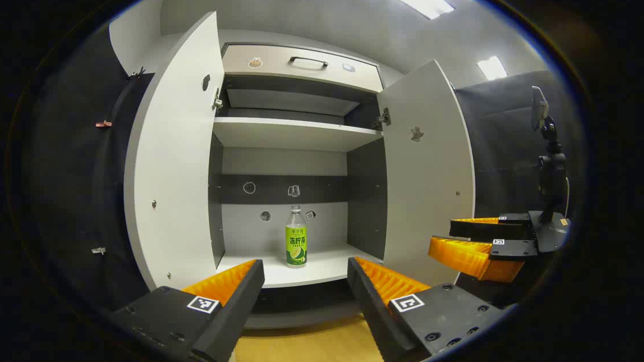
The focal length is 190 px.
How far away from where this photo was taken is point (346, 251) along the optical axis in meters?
0.64

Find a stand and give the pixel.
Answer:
(549, 166)

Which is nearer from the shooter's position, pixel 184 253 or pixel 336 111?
pixel 184 253

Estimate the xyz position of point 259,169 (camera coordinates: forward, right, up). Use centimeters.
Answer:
(63.5, -22.5, 4.8)

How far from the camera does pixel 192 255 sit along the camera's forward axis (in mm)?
216

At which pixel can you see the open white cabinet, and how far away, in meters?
(288,134), 0.512 meters

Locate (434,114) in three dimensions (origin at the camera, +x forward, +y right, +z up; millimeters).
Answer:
(331, 257, 162)

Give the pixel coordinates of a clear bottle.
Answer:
[295,237]

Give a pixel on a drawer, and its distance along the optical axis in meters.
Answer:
(299,66), 0.432 meters

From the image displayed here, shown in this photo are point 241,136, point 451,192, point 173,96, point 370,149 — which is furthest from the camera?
point 370,149

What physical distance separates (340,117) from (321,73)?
32.3 centimetres

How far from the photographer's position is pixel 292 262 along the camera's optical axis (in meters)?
0.50

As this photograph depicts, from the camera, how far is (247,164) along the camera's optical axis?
620 millimetres

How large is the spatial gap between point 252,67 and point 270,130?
0.710 feet

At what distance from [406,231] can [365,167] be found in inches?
11.59

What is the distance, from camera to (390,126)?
480 millimetres

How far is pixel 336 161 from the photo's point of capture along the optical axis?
74.9 centimetres

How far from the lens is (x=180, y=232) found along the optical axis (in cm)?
18.9

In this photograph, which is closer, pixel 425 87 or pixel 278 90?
pixel 425 87

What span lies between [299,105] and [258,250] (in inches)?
25.13

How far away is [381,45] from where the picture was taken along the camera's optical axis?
1.19 metres
